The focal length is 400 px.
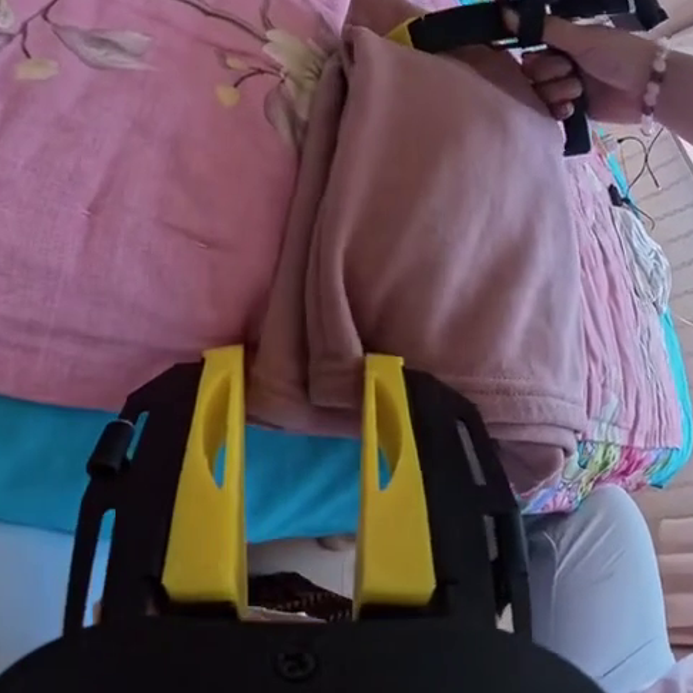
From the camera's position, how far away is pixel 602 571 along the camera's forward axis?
40.0cm

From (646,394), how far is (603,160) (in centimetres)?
90.9

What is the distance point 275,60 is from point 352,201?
0.404ft

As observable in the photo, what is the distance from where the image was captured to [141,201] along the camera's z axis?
14.7cm

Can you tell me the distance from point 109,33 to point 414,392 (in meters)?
0.224

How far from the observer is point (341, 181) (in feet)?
0.607

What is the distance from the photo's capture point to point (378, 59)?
20.6cm

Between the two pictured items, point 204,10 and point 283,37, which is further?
point 283,37

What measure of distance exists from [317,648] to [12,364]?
141mm

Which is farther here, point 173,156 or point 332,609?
point 332,609

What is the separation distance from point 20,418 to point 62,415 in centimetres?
1.7

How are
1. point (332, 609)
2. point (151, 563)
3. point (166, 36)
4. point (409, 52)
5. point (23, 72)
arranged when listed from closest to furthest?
point (151, 563), point (23, 72), point (166, 36), point (409, 52), point (332, 609)

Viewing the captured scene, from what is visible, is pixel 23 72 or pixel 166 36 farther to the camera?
pixel 166 36

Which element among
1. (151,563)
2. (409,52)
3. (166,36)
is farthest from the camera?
(409,52)

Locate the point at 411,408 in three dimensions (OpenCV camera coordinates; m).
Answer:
(0.016, 0.015, 0.100)

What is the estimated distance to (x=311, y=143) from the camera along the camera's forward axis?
20.3cm

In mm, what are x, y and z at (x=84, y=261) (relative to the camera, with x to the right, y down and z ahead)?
(-98, -33, 130)

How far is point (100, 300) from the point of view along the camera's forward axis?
13.4 centimetres

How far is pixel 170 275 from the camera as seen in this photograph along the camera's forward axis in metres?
0.151

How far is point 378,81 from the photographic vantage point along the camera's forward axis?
20.3 cm

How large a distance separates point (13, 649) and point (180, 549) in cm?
14.0

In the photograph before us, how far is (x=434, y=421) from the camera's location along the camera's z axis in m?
0.097

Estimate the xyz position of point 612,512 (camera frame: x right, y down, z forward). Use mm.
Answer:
(386, 234, 481)
